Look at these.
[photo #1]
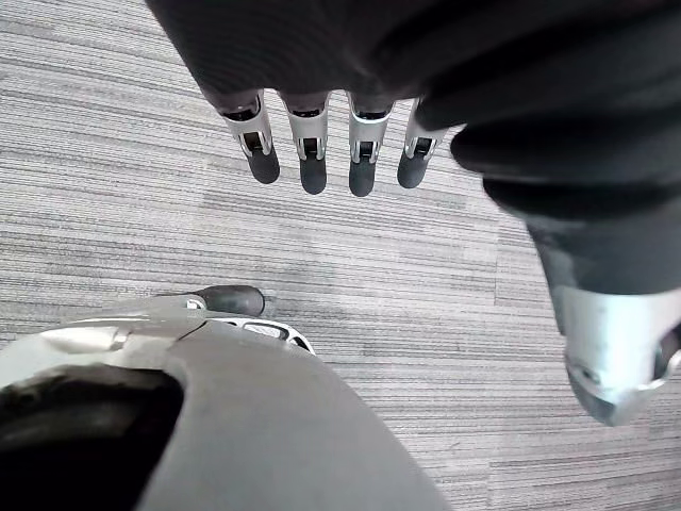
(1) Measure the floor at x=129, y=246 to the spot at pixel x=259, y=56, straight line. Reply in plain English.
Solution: I get 55.4 cm.
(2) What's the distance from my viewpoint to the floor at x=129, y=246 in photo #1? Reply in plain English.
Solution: 51.5 cm or so.
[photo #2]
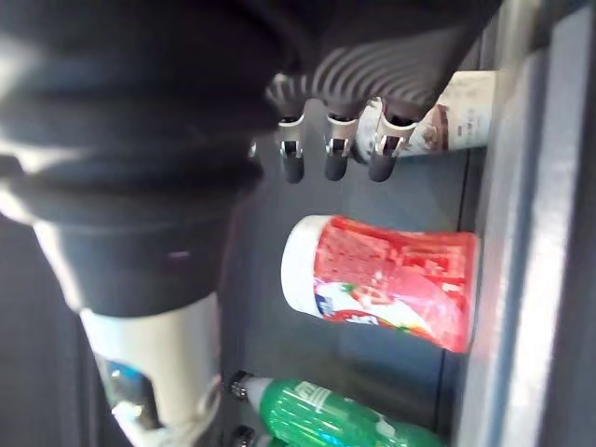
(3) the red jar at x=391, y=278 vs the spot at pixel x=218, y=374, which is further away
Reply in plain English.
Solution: The red jar at x=391, y=278 is further.
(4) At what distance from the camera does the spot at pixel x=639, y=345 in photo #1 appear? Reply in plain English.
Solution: 8.0 cm from the camera.
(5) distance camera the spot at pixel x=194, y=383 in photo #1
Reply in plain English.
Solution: Its depth is about 10.8 cm.
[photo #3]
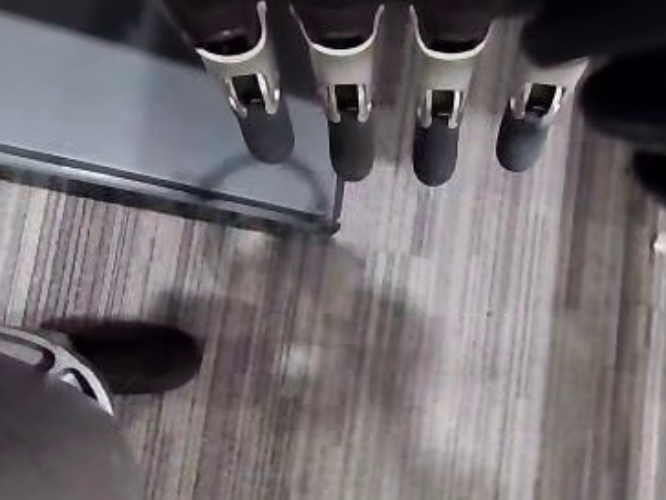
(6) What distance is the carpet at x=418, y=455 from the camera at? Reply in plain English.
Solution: About 61.6 cm from the camera.
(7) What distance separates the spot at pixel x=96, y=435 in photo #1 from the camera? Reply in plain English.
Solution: That's 10.0 cm.
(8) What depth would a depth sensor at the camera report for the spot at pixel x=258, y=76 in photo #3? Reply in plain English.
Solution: Its depth is about 13.4 cm.
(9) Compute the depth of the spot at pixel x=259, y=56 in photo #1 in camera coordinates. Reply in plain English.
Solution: The depth is 7.2 cm.
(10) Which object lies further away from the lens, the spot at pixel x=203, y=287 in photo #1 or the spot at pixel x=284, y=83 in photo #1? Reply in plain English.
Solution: The spot at pixel x=203, y=287 in photo #1 sits farther back.
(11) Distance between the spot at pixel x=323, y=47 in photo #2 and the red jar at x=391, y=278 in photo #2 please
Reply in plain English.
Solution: Roughly 12.5 cm in a straight line.
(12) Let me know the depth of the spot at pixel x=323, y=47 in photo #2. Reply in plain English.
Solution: Maybe 6.1 cm.
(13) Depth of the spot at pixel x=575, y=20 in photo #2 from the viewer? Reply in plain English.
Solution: Looks like 7.9 cm.
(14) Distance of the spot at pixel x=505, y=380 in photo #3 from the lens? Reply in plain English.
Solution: I'd estimate 65.5 cm.
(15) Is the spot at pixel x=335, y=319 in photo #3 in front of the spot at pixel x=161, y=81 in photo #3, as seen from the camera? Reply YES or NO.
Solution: NO
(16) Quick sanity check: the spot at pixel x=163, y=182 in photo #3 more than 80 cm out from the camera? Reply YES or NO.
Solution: NO
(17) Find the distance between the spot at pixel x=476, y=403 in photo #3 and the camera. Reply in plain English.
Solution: It's roughly 64.2 cm from the lens.
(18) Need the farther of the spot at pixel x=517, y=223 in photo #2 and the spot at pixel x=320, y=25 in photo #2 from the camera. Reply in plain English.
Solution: The spot at pixel x=517, y=223 in photo #2 is the more distant one.
